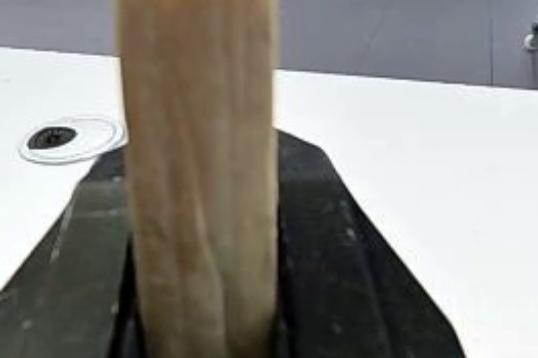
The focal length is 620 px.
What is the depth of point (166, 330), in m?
0.059
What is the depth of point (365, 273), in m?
0.060
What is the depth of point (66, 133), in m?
0.421
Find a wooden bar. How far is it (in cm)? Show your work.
Pixel: (195, 41)
Opposite edges: (133, 251), (277, 251)
Apparent size = 277 - 133 = 144 px
Actual size: about 1.3 cm
Distance from the camera = focal length * actual size / apparent size = 620 * 1.3 / 144 = 5.6 cm
